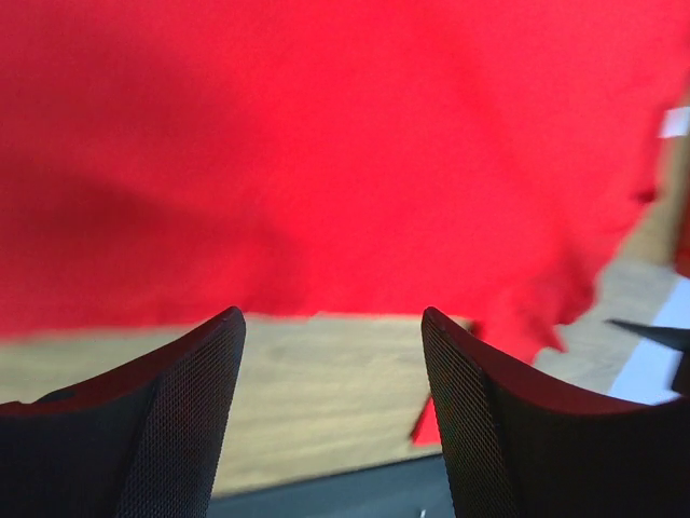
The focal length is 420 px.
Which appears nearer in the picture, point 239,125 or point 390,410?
point 239,125

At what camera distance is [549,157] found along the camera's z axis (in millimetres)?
314

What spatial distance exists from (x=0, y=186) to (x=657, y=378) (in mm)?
903

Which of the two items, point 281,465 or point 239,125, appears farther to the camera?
point 281,465

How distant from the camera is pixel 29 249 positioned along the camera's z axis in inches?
6.03

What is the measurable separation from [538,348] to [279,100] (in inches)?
15.95

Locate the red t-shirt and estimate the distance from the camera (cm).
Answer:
(325, 151), 20.5 cm

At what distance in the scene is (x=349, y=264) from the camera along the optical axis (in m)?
0.247

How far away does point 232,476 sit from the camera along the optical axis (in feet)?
0.893

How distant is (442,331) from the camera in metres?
0.118

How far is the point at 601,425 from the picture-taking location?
0.143 ft

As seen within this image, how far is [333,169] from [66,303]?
0.131m

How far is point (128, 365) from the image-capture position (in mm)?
94

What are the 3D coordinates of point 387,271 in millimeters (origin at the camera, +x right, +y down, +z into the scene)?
(25, 5, 268)

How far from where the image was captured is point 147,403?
0.077 m

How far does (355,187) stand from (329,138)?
0.031 m

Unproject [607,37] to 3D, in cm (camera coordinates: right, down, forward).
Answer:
(18.2, -15.9, 29.3)
